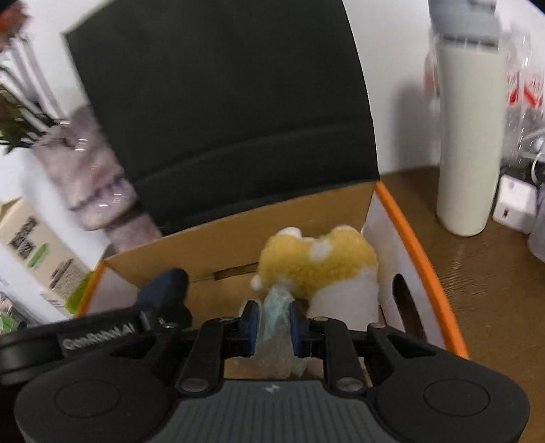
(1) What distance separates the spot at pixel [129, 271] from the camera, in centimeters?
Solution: It's roughly 28.3cm from the lens.
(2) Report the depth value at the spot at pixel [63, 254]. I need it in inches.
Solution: Close to 10.7in.
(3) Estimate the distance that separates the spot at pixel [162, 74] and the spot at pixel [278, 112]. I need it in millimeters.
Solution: They're about 107mm apart.
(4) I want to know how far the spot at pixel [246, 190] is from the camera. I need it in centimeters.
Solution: About 25.6cm.
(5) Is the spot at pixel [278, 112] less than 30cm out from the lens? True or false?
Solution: True
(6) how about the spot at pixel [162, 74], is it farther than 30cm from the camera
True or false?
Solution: False
